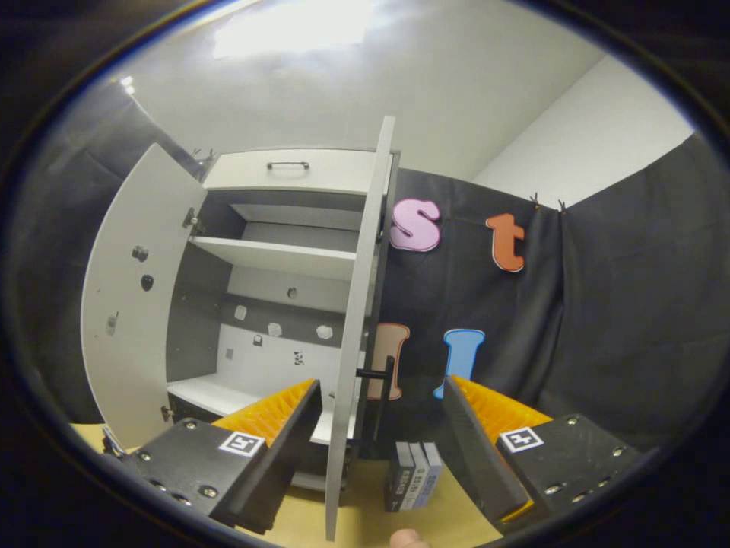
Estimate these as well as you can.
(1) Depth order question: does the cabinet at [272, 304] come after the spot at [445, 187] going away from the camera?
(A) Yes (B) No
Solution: (B) No
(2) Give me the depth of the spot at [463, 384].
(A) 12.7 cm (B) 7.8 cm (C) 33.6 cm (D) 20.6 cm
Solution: (A) 12.7 cm
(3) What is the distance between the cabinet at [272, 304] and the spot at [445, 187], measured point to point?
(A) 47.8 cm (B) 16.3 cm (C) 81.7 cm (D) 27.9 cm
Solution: (C) 81.7 cm
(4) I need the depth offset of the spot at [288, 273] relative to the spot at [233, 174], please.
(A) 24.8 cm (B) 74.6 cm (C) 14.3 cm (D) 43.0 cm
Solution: (A) 24.8 cm
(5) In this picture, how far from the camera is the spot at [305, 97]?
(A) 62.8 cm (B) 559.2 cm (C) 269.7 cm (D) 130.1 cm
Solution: (D) 130.1 cm
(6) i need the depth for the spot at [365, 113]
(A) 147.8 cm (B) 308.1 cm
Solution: (A) 147.8 cm
